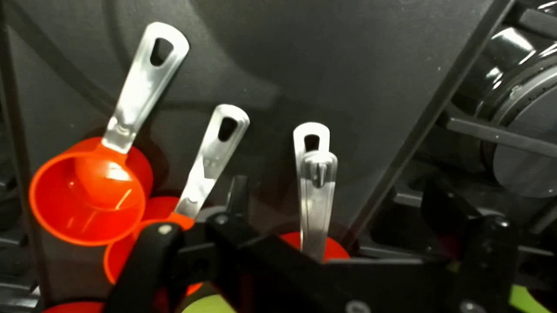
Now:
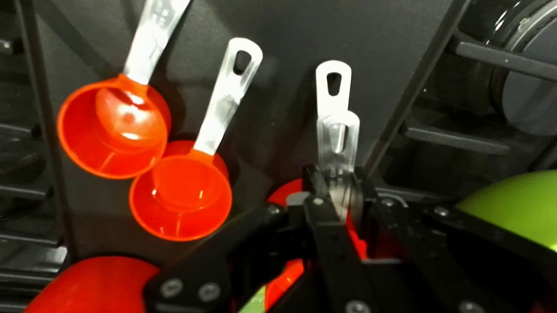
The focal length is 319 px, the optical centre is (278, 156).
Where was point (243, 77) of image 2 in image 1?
[228, 142]
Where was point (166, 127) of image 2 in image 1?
[144, 191]
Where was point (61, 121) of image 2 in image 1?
[32, 191]
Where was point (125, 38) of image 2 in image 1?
[109, 101]
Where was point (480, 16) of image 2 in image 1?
[472, 80]
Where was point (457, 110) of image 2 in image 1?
[448, 165]
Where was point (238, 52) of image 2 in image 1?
[224, 118]
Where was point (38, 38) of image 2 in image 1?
[18, 97]
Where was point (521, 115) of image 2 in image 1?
[511, 178]
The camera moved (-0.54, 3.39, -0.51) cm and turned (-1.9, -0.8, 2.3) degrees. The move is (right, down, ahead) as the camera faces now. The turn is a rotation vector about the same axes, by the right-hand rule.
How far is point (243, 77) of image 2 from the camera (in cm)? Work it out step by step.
Same point in image 1: (228, 142)
Lens distortion: small
Without the rotation = (228, 142) rotated by (1.9, 0.8, -2.3) degrees = (232, 133)
Parallax in y = 133 − 77 = 56 px
Pixels from centre = 133 − 156 = -23 px
Depth = (focal length × move down − pixels from centre × move ahead) ÷ parallax = (319 × 3.39 − (-23) × (-0.51)) ÷ 56 = (1081.41 − 11.73) ÷ 56 = 1069.68 ÷ 56 = 19.1 cm
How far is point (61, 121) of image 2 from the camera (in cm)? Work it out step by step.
Same point in image 1: (32, 191)
Lens distortion: small
Without the rotation = (32, 191) rotated by (1.9, 0.8, -2.3) degrees = (41, 190)
Parallax in y = 190 − 121 = 69 px
Pixels from centre = 190 − 156 = 34 px
Depth = (focal length × move down − pixels from centre × move ahead) ÷ parallax = (319 × 3.39 − 34 × (-0.51)) ÷ 69 = (1081.41 − (-17.34)) ÷ 69 = 1098.75 ÷ 69 = 15.9 cm
